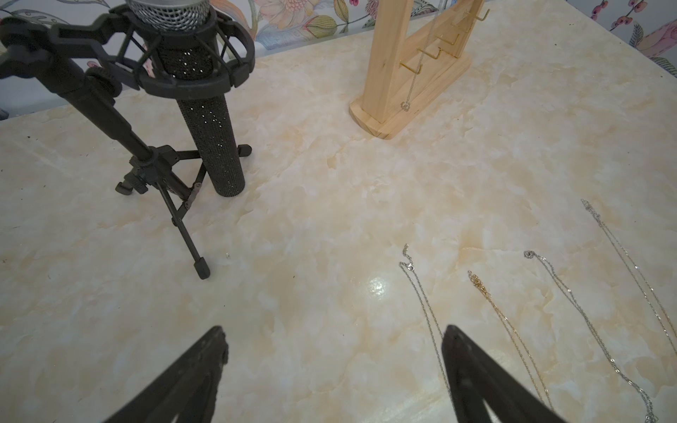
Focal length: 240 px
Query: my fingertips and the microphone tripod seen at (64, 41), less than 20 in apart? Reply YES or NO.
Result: YES
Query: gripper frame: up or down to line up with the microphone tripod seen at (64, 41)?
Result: up
